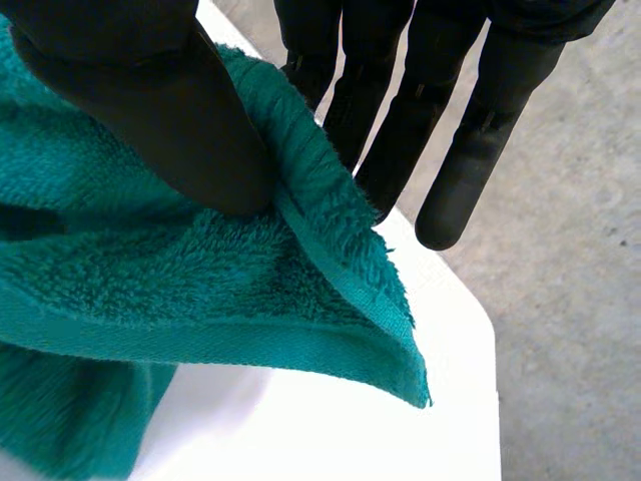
Distance of the point at [437, 294] from the lens? Round it. Tell me briefly.
Maybe 54 cm.
How far away from the viewer does the point at [179, 426] sit? Round it. Tell me briefly.
20 cm, roughly.
How far does the point at [546, 238] lie from the point of view of this shot? Round it. Tell me briefly.
Depth: 57 cm.
Where along the depth axis is the point at [410, 235], counting from the camera? Round it. Tell me briefly.
60 cm from the camera.
how far apart the point at [546, 238] and the point at [179, 426]
Round it. Tell me briefly.
~55 cm
Compare the depth of the point at [391, 406] and the point at [405, 216]; which is closer to the camera? Tell me briefly.
The point at [391, 406] is in front.
How far does the camera sit from the point at [546, 281]? Round it. Tell me briefly.
59 cm or so.
